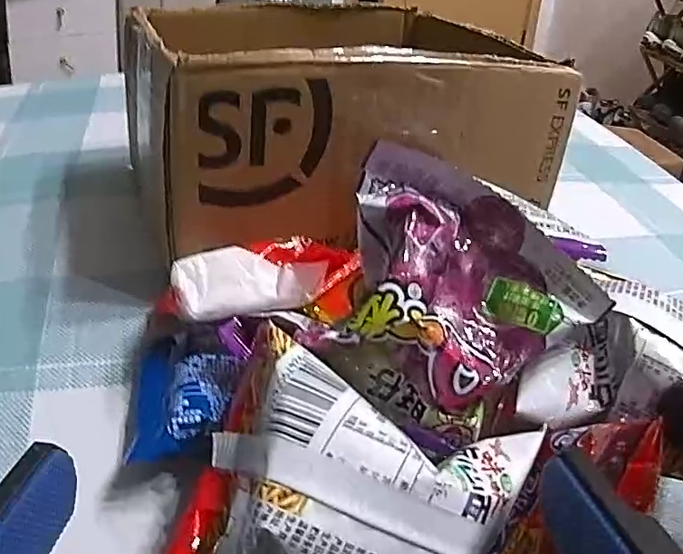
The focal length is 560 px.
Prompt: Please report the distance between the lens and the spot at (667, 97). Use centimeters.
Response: Somewhere near 166.2 cm.

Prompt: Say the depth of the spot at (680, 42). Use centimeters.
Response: Depth: 145.2 cm.

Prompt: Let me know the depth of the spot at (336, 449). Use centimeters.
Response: About 13.3 cm.

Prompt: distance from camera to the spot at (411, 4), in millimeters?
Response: 2099 mm from the camera.

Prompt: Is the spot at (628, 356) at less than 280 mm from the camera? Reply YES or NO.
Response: YES.

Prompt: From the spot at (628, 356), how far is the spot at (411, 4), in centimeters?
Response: ~226.9 cm

